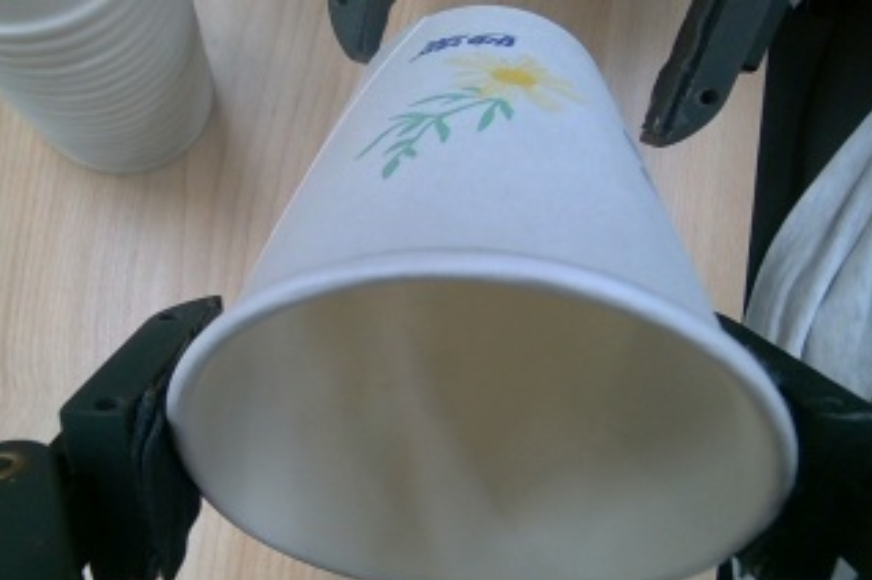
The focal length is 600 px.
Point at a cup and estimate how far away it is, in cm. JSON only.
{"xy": [474, 411], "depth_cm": 9.9}
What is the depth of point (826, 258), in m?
0.268
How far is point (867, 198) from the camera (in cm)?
27.3
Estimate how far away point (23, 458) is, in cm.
6.7
